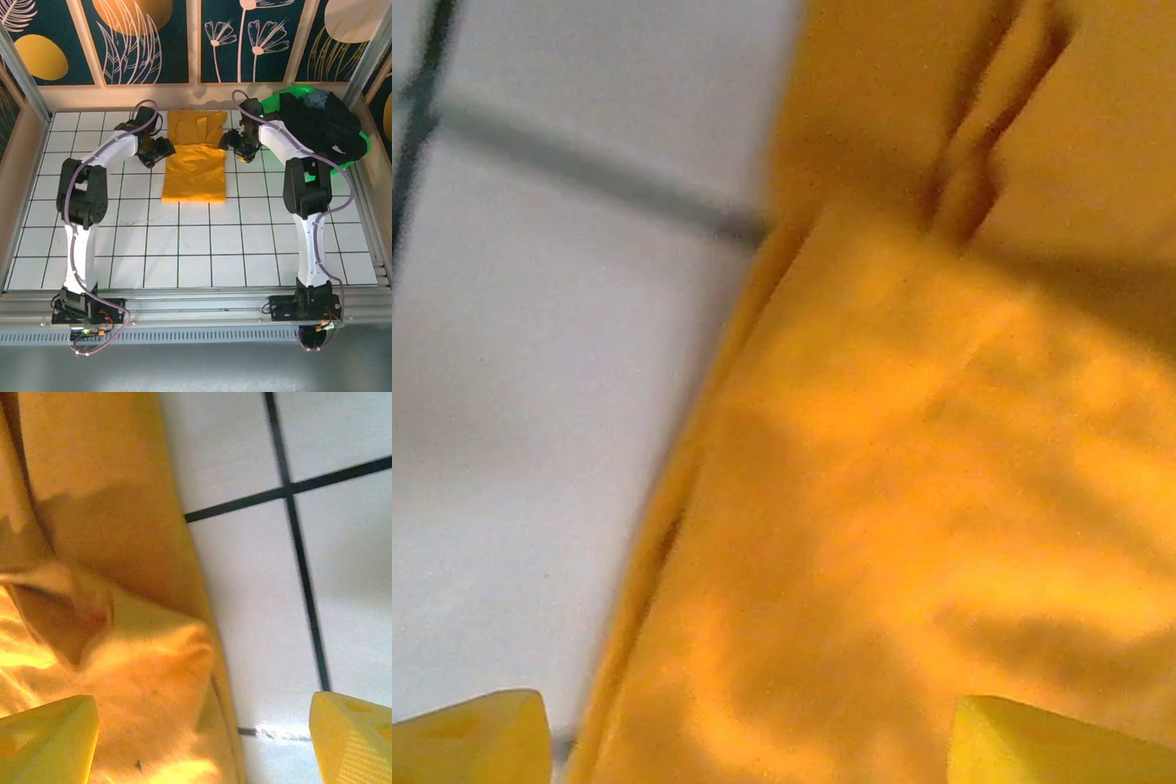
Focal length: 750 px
Operator: How much do the fingers need to go left or right to get in line with the fabric at x=969, y=473?
Robot: 0.046 m to the right
Operator: How far must I push the gripper forward so the fingertips line up with the fabric at x=969, y=473?
Robot: Roughly 0.067 m
